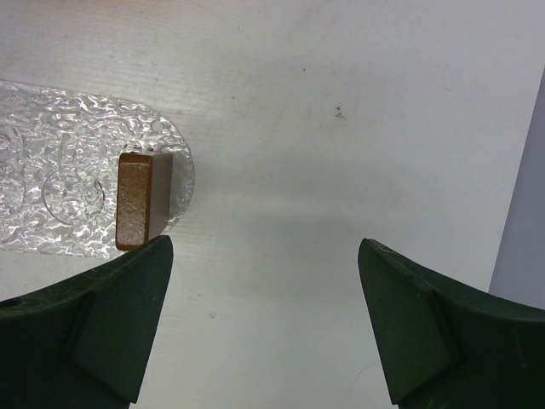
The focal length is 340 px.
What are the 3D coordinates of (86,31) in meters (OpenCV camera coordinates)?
(-0.138, -0.128, 0.248)

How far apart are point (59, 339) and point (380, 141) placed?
0.903 feet

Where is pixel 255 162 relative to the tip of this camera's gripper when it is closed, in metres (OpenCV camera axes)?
(-0.010, -0.053, 0.132)

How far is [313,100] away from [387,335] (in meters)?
0.210

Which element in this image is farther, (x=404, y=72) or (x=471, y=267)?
(x=471, y=267)

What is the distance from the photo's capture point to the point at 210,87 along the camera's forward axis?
266 millimetres

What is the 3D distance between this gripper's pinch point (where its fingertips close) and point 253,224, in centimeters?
14.2

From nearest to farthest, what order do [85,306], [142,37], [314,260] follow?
1. [85,306]
2. [142,37]
3. [314,260]

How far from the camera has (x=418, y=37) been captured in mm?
280

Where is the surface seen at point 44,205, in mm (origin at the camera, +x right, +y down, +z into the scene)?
(-181, 2, 266)

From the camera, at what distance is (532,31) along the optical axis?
29.1 centimetres

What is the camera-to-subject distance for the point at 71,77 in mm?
252

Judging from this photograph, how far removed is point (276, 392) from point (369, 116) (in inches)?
10.74

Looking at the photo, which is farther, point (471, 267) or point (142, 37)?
point (471, 267)

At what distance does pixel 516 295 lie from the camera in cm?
35.3

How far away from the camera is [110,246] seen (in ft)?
0.914

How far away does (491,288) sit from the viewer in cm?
35.1

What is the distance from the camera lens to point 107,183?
269 millimetres

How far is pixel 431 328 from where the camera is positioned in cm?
8.3

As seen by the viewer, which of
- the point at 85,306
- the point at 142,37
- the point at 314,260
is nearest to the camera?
the point at 85,306

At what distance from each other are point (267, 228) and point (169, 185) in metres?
0.090

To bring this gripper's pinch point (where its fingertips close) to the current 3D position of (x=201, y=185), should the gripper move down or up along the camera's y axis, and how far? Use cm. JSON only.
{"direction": "up", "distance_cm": 3.4}

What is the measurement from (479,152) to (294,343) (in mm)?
247

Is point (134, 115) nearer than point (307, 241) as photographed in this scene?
Yes

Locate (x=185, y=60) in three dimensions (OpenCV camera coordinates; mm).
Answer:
(-67, -112, 260)

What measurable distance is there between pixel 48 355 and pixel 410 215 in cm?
29.7

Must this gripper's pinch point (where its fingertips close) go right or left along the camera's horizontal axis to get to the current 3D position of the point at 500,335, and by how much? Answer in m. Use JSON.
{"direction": "right", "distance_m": 0.043}
